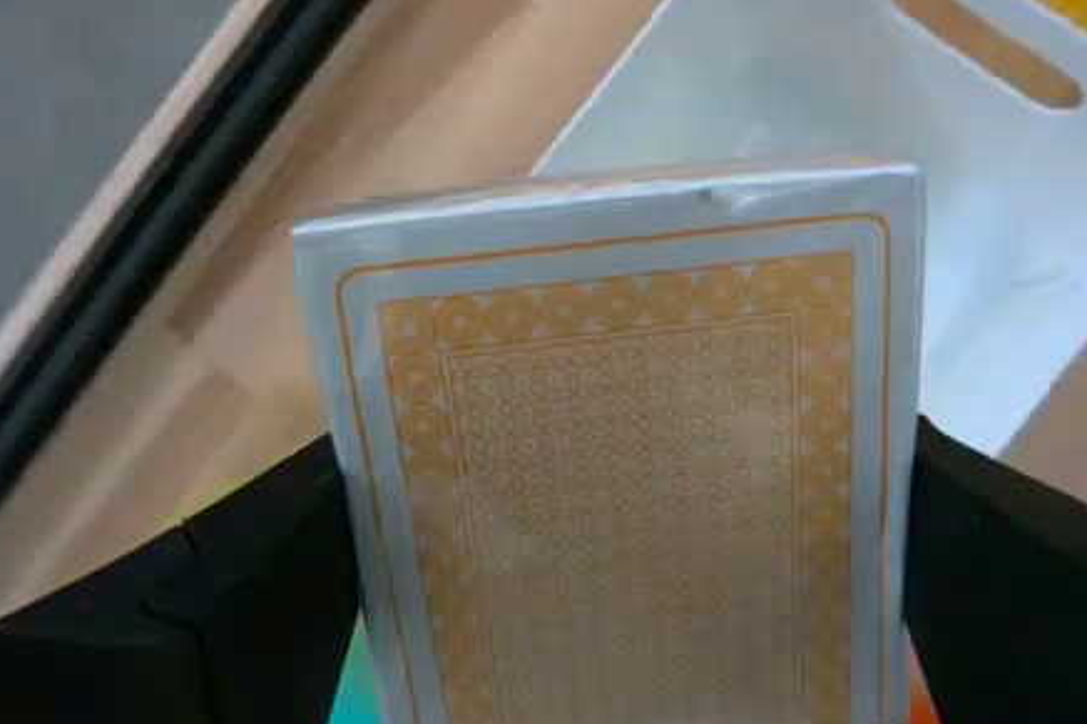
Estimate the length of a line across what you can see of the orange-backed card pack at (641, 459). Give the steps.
Physical size ≈ 6.4 cm
Opposite edges: (337, 459), (911, 459)
Apparent size = 911 - 337 = 574 px
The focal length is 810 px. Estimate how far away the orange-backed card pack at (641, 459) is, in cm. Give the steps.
Depth = focal length * physical size / apparent size = 810 * 6.4 / 574 = 9.0 cm
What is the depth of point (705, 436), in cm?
8.7
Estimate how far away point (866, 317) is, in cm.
8.4
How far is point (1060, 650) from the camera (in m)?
0.07
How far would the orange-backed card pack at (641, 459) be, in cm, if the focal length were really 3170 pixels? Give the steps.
Depth = focal length * physical size / apparent size = 3170 * 6.4 / 574 = 35.3 cm
